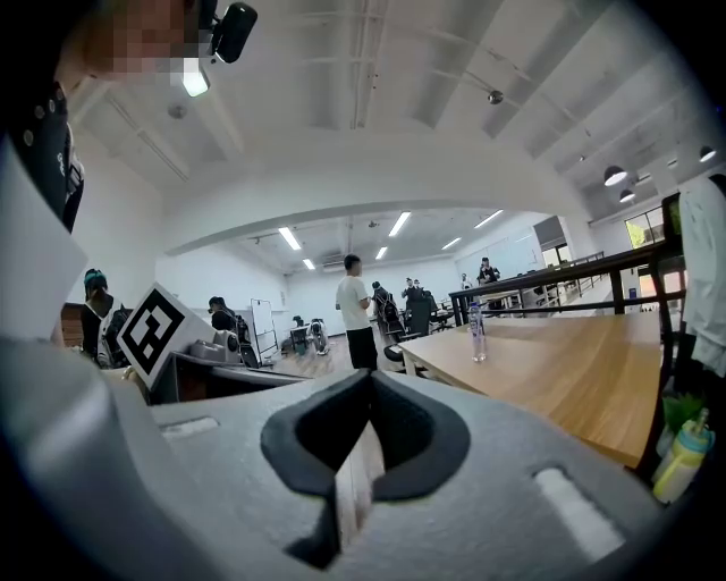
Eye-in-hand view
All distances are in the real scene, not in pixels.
straight-line distance the point at column 461, row 178 to the point at column 298, row 186: 2.23 m
the point at column 414, row 222 ↔ the point at column 343, row 202 distance: 3.58 m
camera distance the point at column 234, row 252 minus the point at column 382, row 364: 0.66 m
depth of the point at column 414, row 222: 4.82 m
the point at column 461, row 178 range from camera: 2.08 m
